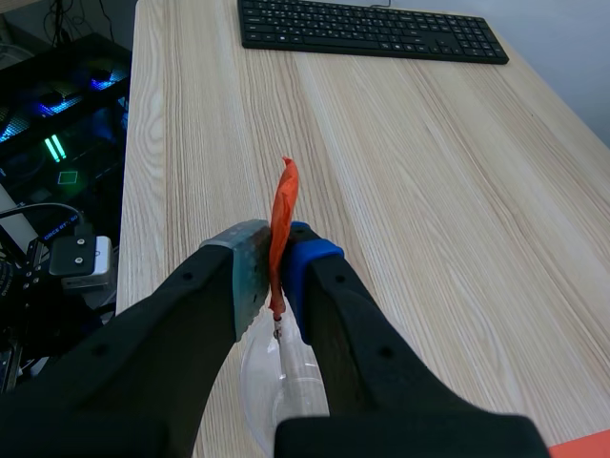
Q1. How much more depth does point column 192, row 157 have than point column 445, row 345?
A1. 7.5 cm

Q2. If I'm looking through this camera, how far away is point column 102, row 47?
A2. 85.3 cm

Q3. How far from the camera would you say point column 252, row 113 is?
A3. 42.0 cm

